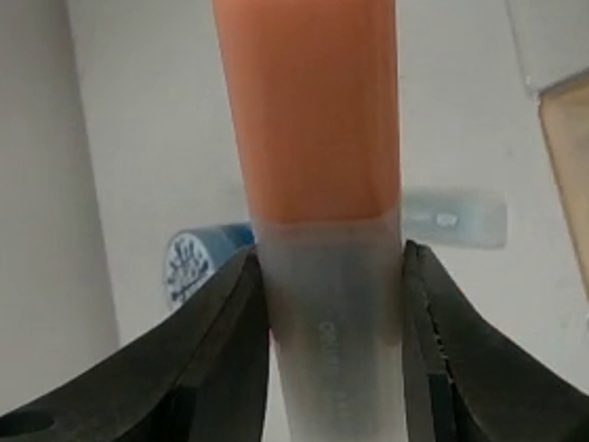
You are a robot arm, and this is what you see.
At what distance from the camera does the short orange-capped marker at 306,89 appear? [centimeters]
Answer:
roughly 11.5 centimeters
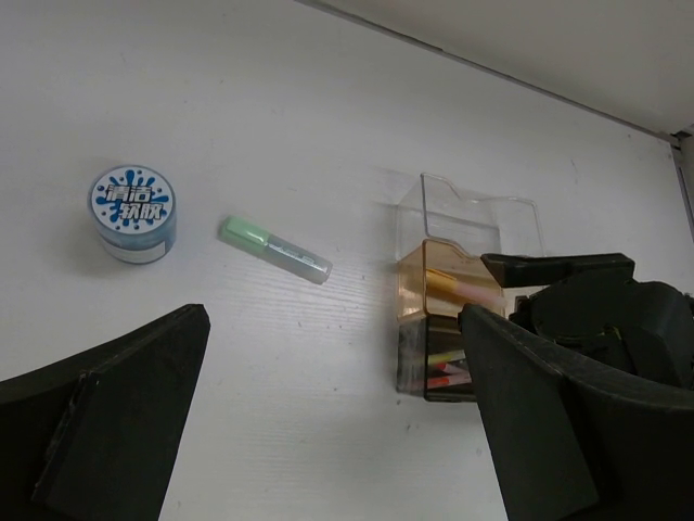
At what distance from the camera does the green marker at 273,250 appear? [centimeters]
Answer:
roughly 42.4 centimeters
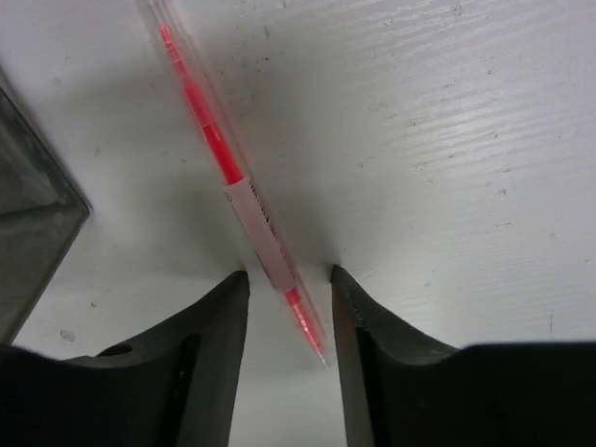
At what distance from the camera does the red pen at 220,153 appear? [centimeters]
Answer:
roughly 11.8 centimeters
